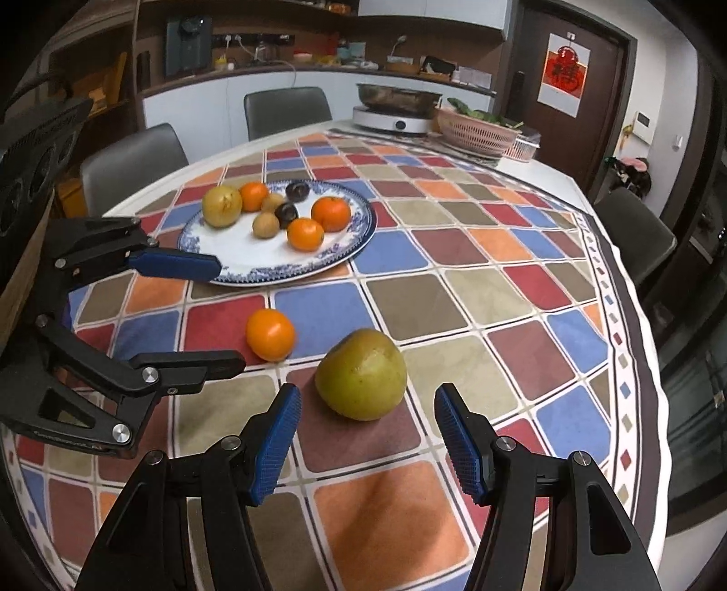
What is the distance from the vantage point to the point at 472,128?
0.538 m

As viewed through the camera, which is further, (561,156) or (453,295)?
(561,156)

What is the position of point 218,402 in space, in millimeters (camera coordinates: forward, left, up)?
(152, 94, -56)

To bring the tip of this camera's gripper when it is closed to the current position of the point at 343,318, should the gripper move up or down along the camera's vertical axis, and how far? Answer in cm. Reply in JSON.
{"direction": "up", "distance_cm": 3.3}

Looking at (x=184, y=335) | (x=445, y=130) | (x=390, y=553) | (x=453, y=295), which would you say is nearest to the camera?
(x=390, y=553)

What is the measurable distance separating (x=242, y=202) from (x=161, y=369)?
258 mm

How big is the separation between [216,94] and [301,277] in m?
1.164

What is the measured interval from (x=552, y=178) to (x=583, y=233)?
0.428m

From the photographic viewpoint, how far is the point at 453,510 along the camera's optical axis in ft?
0.398

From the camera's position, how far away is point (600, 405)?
16.7cm

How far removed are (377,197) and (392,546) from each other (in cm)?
37.0

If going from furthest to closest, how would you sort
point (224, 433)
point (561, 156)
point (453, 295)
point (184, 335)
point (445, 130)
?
point (561, 156) > point (445, 130) > point (453, 295) > point (184, 335) > point (224, 433)

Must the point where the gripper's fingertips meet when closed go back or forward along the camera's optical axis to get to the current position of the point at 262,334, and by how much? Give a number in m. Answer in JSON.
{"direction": "forward", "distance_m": 0.033}

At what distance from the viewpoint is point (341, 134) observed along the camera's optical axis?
0.636 m

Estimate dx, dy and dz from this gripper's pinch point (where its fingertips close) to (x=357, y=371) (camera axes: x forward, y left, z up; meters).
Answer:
(0.002, 0.006, 0.009)

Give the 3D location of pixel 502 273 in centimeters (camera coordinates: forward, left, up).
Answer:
(26.9, -14.2, 4.1)

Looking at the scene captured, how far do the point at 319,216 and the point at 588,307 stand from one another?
12.43 inches

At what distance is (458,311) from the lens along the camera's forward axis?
22.4 centimetres

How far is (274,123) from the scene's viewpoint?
0.757 meters

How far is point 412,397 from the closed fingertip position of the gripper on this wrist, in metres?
0.051

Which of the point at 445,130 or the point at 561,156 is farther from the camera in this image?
the point at 561,156

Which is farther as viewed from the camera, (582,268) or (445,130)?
(445,130)

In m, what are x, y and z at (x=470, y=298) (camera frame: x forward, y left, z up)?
(0.236, -0.090, 0.013)

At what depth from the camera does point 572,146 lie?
1.445 meters

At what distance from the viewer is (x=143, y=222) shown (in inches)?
11.75

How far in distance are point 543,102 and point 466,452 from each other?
2.445 metres

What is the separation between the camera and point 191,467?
64 mm
